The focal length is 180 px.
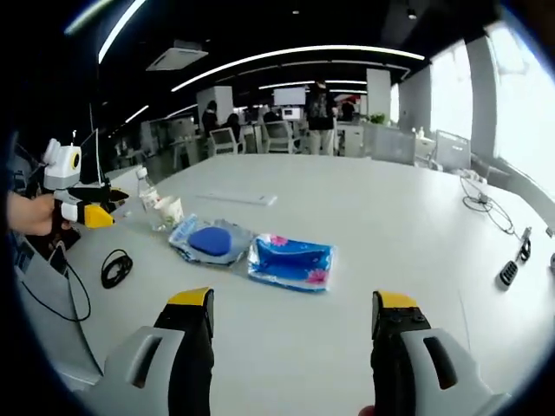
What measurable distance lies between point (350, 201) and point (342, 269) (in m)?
0.256

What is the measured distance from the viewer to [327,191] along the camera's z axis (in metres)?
0.560

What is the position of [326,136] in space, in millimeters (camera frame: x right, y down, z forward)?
(556, -1114, 2525)

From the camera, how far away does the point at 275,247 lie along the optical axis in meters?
0.321

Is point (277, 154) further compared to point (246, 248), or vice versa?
point (277, 154)

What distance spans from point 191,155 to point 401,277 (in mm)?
4733

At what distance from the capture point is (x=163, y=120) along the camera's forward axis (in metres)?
3.811

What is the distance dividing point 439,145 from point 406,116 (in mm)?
4090

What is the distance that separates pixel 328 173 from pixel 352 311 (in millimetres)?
565

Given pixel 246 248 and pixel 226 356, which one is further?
pixel 246 248

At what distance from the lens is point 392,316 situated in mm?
68

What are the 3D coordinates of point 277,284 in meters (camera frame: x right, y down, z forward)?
(-0.017, 0.115, 0.271)

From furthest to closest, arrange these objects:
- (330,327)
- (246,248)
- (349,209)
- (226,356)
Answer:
(349,209) → (246,248) → (330,327) → (226,356)

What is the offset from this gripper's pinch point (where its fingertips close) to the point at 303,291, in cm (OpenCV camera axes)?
(1.1, 6.5, 12.9)

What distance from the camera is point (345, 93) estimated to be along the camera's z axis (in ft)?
14.885

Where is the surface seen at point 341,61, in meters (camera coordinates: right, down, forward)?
(1.404, -4.031, 3.561)

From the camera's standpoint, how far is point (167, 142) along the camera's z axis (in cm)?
405.5

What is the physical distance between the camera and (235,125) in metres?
2.916

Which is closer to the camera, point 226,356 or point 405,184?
point 226,356

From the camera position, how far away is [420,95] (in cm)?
301.5

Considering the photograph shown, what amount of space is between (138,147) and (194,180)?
4715 mm

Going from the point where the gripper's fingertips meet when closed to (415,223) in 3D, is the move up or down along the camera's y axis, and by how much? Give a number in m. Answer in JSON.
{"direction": "up", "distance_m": 0.026}

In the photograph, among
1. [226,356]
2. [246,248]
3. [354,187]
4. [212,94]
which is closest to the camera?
[226,356]

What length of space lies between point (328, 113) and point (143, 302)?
2754 mm

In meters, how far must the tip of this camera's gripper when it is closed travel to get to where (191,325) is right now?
0.085

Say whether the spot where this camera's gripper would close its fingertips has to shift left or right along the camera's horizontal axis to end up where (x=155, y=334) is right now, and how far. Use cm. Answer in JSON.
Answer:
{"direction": "left", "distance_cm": 7.0}

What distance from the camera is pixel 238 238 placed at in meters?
0.364
